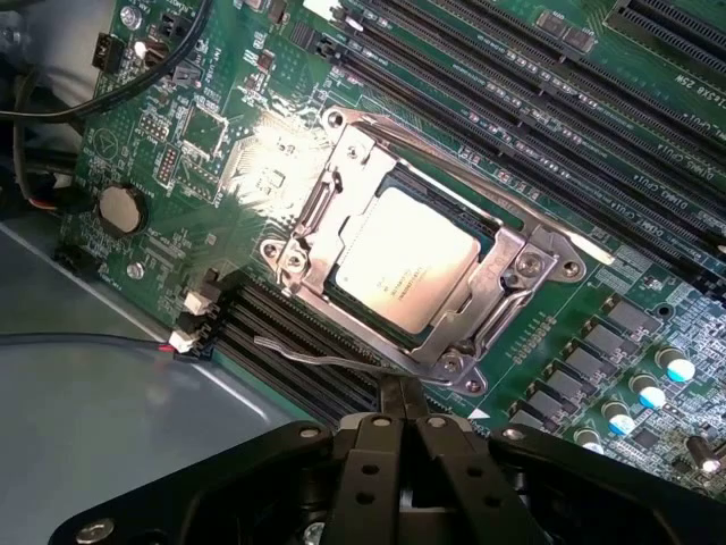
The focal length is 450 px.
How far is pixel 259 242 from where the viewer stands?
178 millimetres

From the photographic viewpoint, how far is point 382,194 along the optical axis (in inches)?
5.94

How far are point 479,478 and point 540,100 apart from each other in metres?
0.109

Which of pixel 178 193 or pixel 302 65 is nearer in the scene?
pixel 302 65

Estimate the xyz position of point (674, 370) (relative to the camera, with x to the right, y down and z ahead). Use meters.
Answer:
(0.098, 0.029, 0.139)

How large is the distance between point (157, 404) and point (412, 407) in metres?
0.105

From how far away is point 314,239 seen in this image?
164 mm

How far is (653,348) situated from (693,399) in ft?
0.075

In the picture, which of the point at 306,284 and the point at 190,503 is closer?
the point at 190,503

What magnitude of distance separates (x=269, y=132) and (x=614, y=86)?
0.113 meters

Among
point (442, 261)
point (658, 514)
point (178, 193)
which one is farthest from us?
point (178, 193)

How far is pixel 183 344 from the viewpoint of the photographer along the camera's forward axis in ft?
0.597

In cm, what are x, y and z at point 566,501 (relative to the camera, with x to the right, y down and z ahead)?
(4.2, 4.6, 9.1)

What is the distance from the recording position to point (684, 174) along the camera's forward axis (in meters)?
0.127

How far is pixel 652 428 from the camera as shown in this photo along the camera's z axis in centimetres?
15.5

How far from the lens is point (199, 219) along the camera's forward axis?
0.183 m

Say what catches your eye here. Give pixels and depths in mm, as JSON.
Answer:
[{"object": "thin lever", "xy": [329, 360], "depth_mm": 181}]

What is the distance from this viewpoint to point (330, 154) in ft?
0.518
